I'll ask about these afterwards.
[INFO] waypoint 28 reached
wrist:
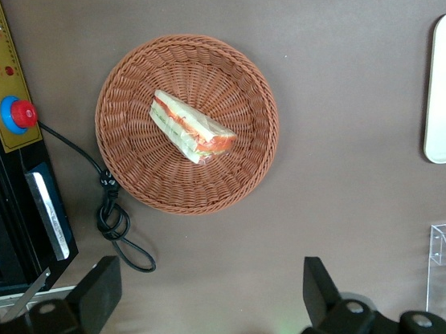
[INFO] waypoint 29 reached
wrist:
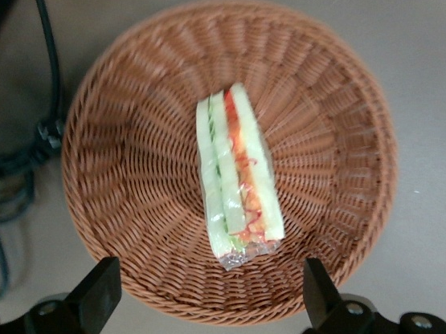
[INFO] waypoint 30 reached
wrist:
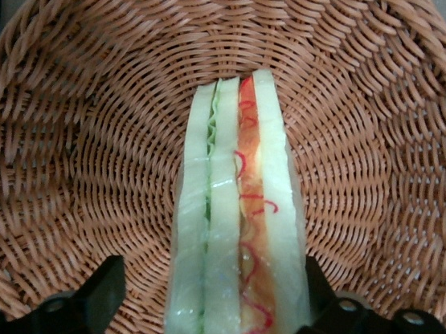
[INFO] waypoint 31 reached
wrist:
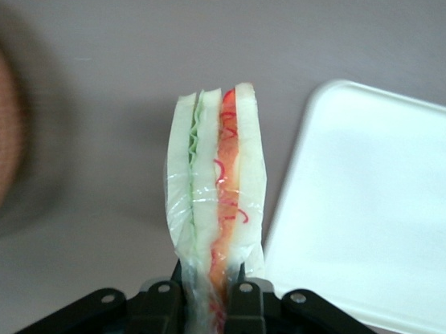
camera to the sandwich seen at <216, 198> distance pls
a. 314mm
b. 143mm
b
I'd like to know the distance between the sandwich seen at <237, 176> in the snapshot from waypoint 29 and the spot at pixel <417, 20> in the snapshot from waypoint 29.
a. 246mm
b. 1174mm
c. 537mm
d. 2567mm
a
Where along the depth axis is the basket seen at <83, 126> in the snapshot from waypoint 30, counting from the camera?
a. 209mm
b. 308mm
a
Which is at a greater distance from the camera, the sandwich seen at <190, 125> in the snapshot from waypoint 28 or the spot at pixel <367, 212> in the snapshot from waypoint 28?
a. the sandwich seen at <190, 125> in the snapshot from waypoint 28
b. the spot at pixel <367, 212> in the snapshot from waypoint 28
b
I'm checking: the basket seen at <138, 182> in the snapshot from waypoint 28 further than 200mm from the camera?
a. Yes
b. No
a
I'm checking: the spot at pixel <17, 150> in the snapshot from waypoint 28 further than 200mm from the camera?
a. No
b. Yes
b
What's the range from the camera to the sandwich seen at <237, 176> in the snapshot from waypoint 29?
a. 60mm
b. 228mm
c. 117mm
b
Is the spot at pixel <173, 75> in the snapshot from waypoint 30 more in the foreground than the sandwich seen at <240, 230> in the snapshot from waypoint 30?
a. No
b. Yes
a
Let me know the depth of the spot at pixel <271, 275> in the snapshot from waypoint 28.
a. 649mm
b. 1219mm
a
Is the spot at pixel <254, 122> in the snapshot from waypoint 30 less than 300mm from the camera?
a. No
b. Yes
b
